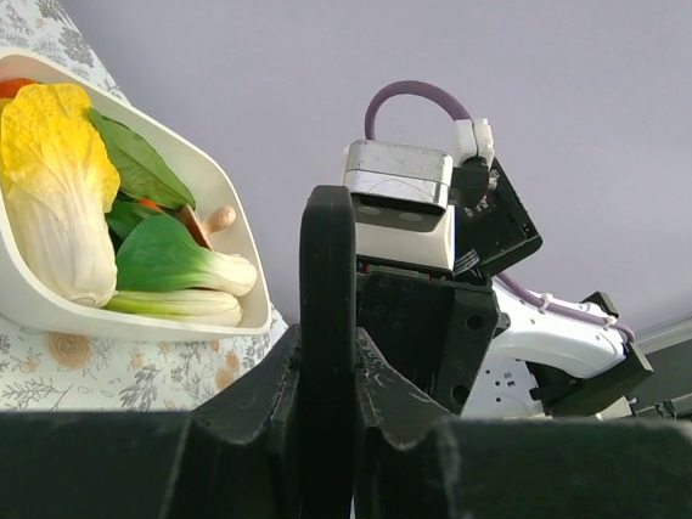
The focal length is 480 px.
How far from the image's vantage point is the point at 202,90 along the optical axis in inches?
29.71

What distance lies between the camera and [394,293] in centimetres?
22.0

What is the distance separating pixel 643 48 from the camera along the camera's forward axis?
2.196ft

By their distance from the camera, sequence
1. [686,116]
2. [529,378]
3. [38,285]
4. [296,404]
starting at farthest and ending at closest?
1. [686,116]
2. [529,378]
3. [38,285]
4. [296,404]

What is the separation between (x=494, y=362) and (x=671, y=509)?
540 mm

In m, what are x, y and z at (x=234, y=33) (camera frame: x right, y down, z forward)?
(-0.169, -0.341, 0.718)

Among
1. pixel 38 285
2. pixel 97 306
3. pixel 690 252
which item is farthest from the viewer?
pixel 690 252

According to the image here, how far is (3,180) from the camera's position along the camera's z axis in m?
0.372

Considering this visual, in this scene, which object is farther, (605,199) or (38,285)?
(605,199)

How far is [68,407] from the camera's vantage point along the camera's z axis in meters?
0.397

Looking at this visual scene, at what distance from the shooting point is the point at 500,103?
72.0 cm

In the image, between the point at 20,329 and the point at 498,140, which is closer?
the point at 20,329

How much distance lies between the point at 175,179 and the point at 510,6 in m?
0.515

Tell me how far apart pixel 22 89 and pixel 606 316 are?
566 millimetres

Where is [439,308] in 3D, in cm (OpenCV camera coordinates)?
(4.3, 2.3, 22.0)

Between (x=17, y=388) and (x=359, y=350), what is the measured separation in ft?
1.217

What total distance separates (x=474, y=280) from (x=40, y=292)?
303 mm

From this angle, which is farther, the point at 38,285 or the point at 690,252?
the point at 690,252

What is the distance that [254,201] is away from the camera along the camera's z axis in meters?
0.822

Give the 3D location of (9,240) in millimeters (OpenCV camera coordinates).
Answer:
(-241, -14, 330)

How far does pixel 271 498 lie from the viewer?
7.1cm

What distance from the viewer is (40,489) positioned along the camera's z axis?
1.16 inches

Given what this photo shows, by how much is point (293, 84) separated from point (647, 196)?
0.580 meters
